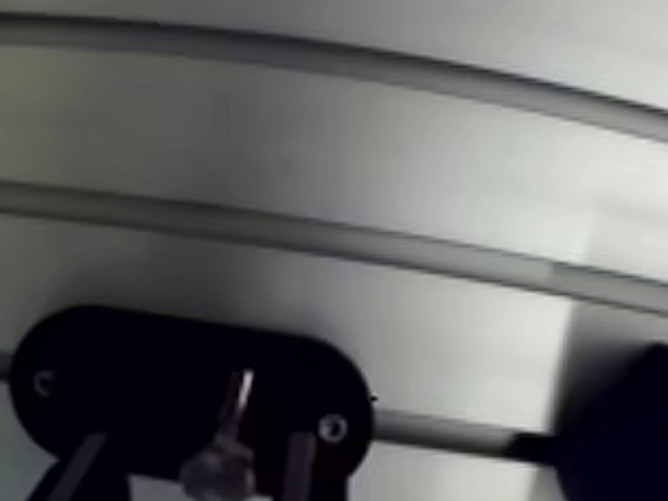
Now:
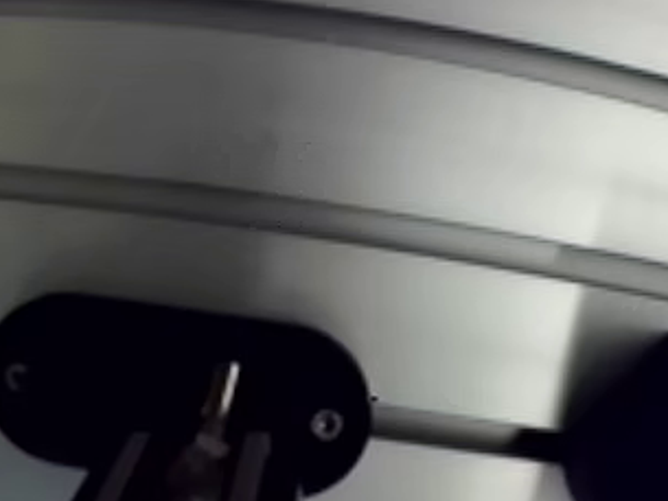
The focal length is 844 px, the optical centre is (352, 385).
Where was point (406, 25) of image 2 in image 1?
[410, 59]
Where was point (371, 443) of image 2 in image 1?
[374, 446]
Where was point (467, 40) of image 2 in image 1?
[466, 73]
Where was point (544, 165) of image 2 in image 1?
[537, 188]
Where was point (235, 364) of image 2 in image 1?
[249, 371]
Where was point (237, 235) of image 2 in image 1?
[254, 252]
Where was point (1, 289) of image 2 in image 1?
[31, 302]
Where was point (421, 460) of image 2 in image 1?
[422, 462]
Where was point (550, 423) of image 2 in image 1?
[545, 428]
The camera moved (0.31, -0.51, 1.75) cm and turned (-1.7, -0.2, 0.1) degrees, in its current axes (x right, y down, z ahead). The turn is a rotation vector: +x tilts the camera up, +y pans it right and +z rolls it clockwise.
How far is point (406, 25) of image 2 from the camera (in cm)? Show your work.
In image 1: (410, 59)
Lens distortion: too large to triangulate
Estimated depth: about 20.1 cm
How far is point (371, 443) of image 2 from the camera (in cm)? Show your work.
In image 1: (374, 446)
Lens distortion: small
Corrected for the turn = (374, 446) rotated by (1.7, 0.2, -0.1) degrees = (377, 421)
Disparity in y = 421 - 443 = -22 px
Pixels from centre = 421 - 385 = 36 px
Depth = (focal length * move down - pixels from centre * move ahead) / disparity = (844 * (-0.51) - 36 * 1.75) / (-22) = (-430.44 - 63) / (-22) = -493.44 / (-22) = 22.4 cm
